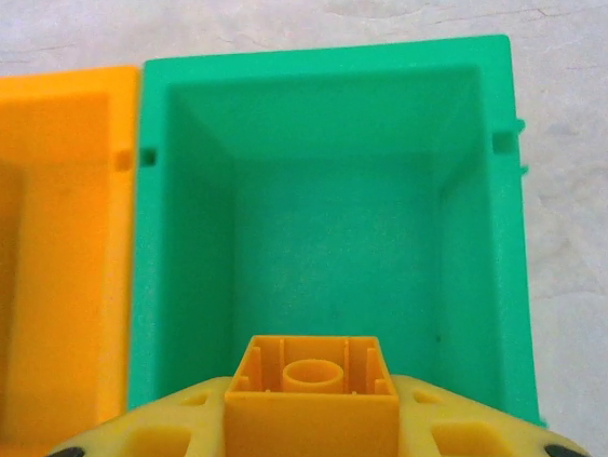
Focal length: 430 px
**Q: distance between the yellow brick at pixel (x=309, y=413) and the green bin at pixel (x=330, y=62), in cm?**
The yellow brick at pixel (x=309, y=413) and the green bin at pixel (x=330, y=62) sit about 10.7 cm from each other.

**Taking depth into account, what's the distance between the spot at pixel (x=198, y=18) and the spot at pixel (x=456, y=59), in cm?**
Measured point to point, the spot at pixel (x=198, y=18) and the spot at pixel (x=456, y=59) are 16.2 cm apart.

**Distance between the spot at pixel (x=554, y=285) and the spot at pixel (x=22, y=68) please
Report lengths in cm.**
The distance separating the spot at pixel (x=554, y=285) and the spot at pixel (x=22, y=68) is roughly 30.9 cm.

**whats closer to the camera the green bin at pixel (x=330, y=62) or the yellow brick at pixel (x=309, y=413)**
Out of the green bin at pixel (x=330, y=62) and the yellow brick at pixel (x=309, y=413), closest to the camera is the yellow brick.

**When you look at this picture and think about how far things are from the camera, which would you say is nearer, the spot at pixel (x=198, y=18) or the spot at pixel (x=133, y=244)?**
Of the spot at pixel (x=198, y=18) and the spot at pixel (x=133, y=244), the shallower in depth is the spot at pixel (x=133, y=244).

